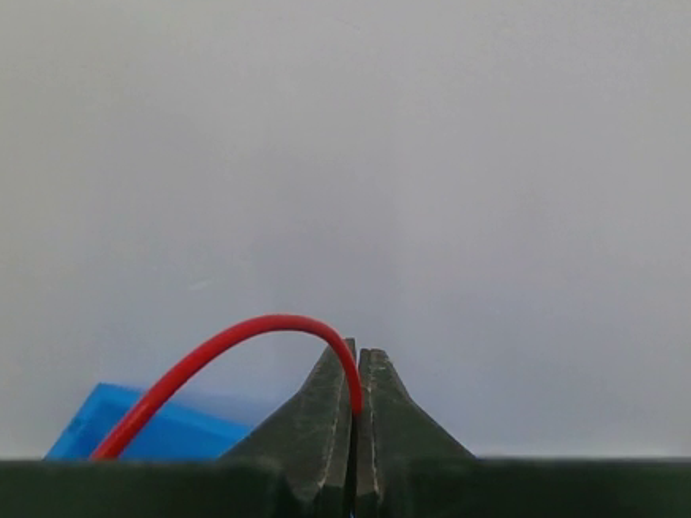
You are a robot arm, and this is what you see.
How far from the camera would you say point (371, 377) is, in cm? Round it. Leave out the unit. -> 12
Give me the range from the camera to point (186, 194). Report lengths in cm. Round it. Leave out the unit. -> 33
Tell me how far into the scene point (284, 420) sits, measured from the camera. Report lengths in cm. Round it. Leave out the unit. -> 10
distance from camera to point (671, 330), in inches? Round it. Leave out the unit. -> 17
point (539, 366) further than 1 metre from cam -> no
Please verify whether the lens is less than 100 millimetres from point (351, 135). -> no
